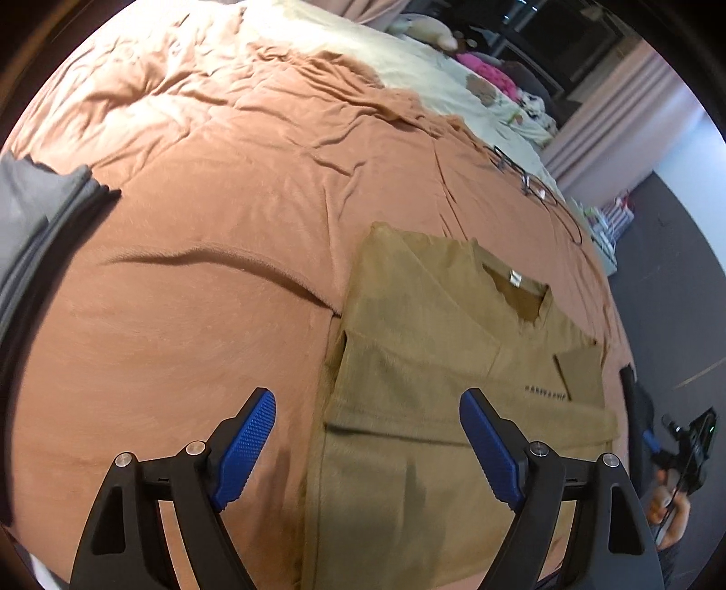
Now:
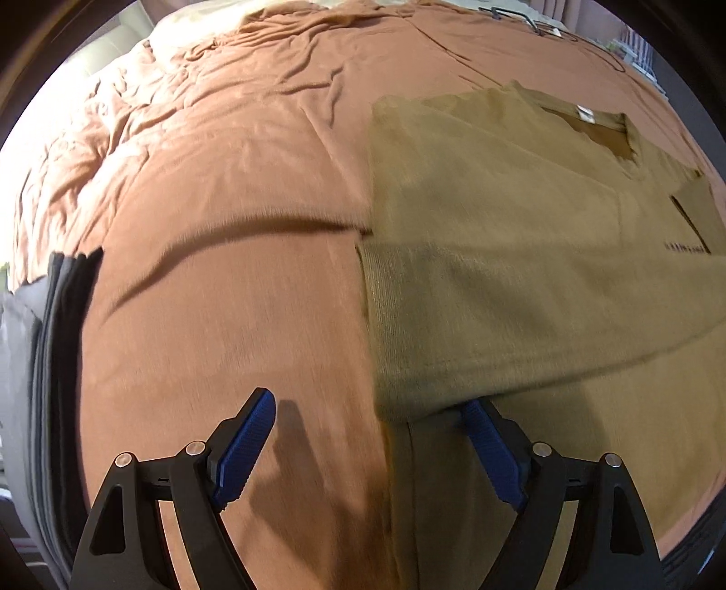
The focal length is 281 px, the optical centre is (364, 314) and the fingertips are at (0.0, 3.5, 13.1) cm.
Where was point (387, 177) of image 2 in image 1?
[361, 287]
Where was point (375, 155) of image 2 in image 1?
[360, 267]
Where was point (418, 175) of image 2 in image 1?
[380, 294]
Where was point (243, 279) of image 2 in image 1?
[246, 305]
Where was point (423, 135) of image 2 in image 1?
[394, 266]
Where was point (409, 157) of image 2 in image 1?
[379, 280]
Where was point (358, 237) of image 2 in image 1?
[331, 315]
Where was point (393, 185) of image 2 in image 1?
[363, 294]
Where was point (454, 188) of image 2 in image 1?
[396, 310]
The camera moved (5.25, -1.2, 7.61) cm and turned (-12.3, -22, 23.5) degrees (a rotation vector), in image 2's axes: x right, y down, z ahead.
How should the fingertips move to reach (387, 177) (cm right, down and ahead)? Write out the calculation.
Same point in image 1: (361, 287)
Lens distortion: small
Without the rotation = (361, 287) rotated by (12.3, 22, -23.5) degrees = (448, 201)
Shift in x = 448 - 387 = 61 px
Pixels from centre = 448 - 364 = 84 px
Depth = (focal length * move right - pixels from centre * move ahead) / shift = (281 * 5.25 - 84 * 7.61) / 61 = (1475.25 - 639.24) / 61 = 836.01 / 61 = 13.7 cm
Right of the camera ~ 1.2 cm
Down from the camera ~ -7.3 cm
From the fingertips = (right, down, depth) - fingertips = (1.2, -7.3, 13.7) - (0.0, 3.5, 13.1) = (1.2, -10.8, 0.6) cm
Between the fingers? no
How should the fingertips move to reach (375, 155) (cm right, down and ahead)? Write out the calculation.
Same point in image 1: (360, 267)
Lens distortion: noticeable, but triangulation still works here
Without the rotation = (360, 267) rotated by (12.3, 22, -23.5) degrees = (438, 180)
Shift in x = 438 - 375 = 63 px
Pixels from centre = 438 - 364 = 74 px
Depth = (focal length * move right - pixels from centre * move ahead) / shift = (281 * 5.25 - 74 * 7.61) / 63 = (1475.25 - 563.14) / 63 = 912.11 / 63 = 14.5 cm
Right of the camera ~ 0.6 cm
Down from the camera ~ -9.2 cm
From the fingertips = (right, down, depth) - fingertips = (0.6, -9.2, 14.5) - (0.0, 3.5, 13.1) = (0.6, -12.7, 1.4) cm
Between the fingers? no
